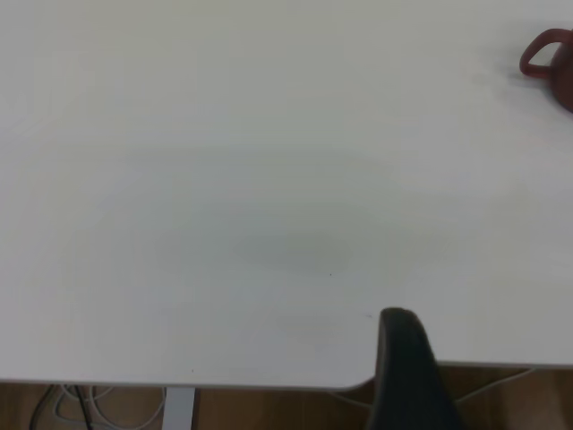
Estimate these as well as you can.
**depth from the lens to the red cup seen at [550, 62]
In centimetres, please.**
~59.2 cm.

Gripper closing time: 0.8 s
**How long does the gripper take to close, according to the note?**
0.8 s

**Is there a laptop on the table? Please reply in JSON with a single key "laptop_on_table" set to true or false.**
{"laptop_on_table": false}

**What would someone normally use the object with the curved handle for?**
Drinking hot beverages

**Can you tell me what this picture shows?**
A mostly bare white tabletop seen from above, with part of a dark red mug at the right edge, a black gripper part at the bottom, and cables on the floor below.

